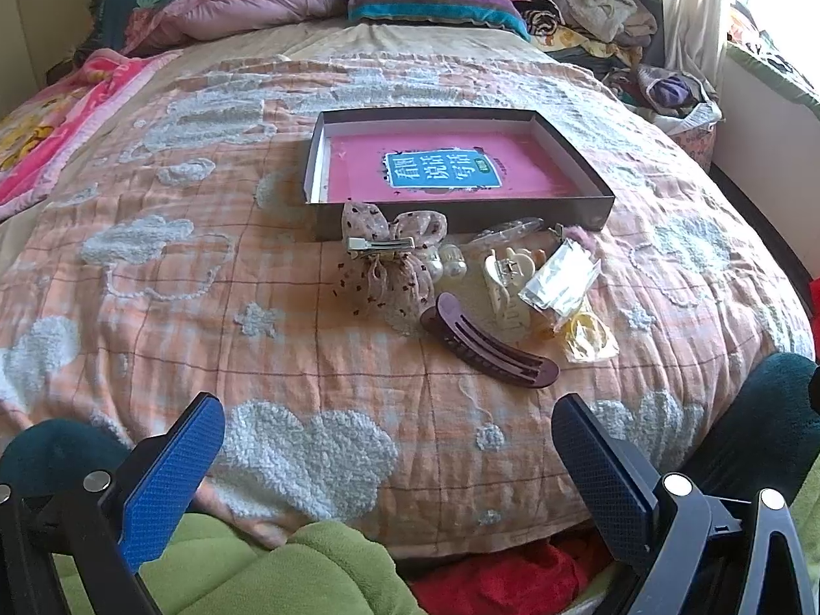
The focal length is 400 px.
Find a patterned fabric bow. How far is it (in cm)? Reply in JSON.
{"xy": [391, 284], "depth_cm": 28.8}
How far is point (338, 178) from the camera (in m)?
0.431
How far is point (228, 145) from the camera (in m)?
0.495
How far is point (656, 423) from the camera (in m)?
0.259
